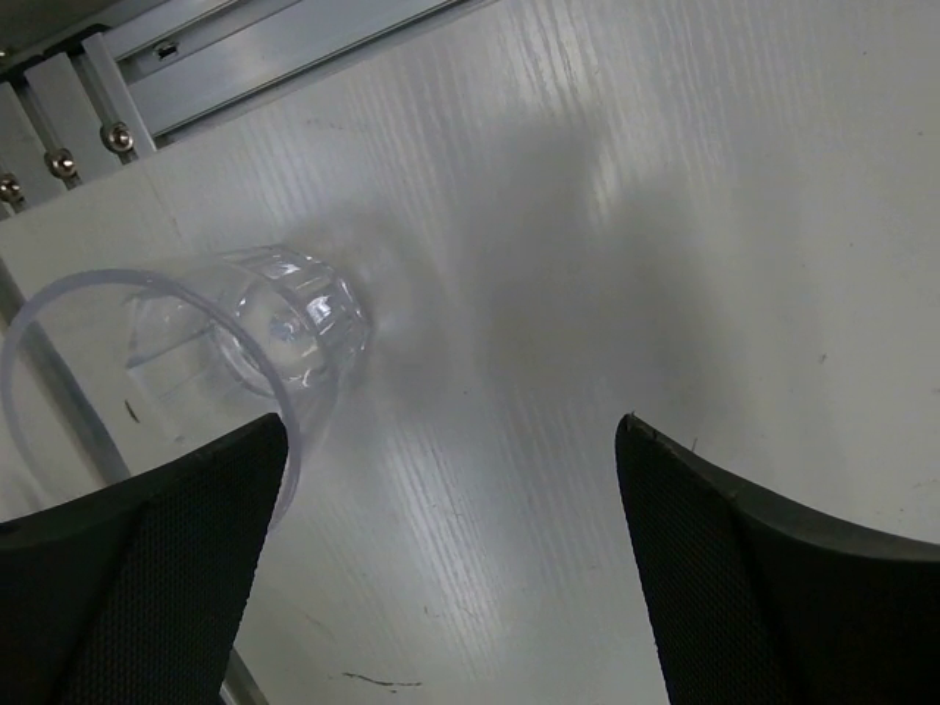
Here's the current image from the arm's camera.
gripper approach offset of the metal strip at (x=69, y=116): 13.7 centimeters
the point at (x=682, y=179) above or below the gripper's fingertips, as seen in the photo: Above
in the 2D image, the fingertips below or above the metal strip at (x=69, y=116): Below
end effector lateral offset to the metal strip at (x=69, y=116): Left 15.6 centimeters
